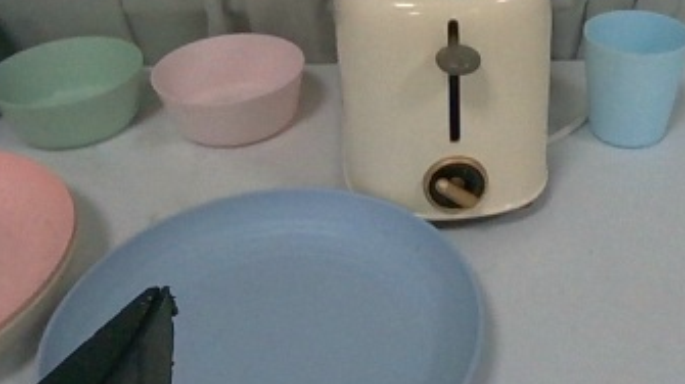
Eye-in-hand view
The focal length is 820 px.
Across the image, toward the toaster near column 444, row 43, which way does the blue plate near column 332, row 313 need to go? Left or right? Right.
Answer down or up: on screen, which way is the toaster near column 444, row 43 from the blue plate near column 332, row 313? Up.
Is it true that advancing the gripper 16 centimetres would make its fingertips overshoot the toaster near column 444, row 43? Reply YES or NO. NO.
